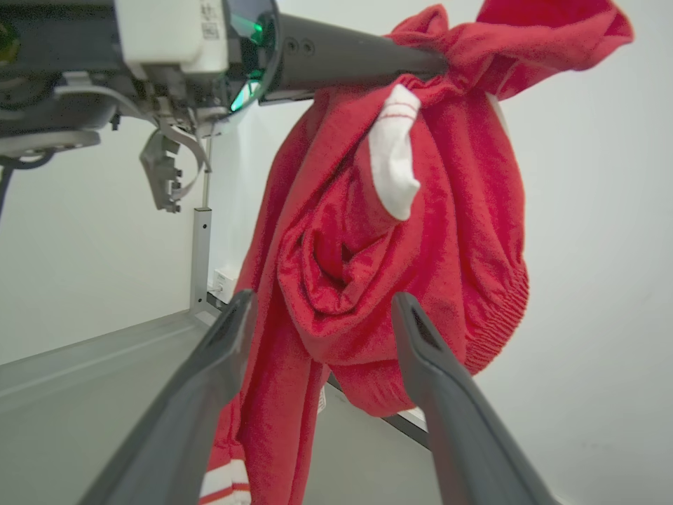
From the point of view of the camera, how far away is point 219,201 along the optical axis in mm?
1061

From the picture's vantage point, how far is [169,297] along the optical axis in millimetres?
888

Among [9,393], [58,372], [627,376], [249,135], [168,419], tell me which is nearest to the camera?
[168,419]

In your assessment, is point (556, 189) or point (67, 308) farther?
point (67, 308)

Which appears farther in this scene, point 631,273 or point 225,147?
point 225,147

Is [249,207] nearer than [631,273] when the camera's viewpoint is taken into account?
No

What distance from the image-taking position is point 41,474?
1.430ft

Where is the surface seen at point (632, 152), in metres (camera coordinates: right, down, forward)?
(0.430, -0.146, 0.503)

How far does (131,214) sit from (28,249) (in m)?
0.20

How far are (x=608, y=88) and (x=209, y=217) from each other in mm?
836

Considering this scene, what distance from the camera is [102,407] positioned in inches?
26.21

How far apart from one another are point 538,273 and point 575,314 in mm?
90

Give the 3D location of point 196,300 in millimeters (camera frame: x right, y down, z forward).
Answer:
(-396, 136, 948)

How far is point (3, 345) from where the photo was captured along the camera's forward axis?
0.64 meters

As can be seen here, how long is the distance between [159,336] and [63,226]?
0.37 meters

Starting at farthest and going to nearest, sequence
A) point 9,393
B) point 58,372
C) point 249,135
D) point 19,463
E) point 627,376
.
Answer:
point 249,135
point 58,372
point 9,393
point 627,376
point 19,463

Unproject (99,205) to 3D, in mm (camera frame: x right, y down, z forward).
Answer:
(-499, -100, 710)

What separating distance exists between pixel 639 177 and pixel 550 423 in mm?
444

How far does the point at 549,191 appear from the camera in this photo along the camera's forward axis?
569 millimetres

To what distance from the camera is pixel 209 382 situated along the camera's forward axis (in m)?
0.08

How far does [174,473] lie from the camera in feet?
0.18

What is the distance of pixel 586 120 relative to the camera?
0.53 m

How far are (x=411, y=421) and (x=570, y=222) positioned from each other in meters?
0.52
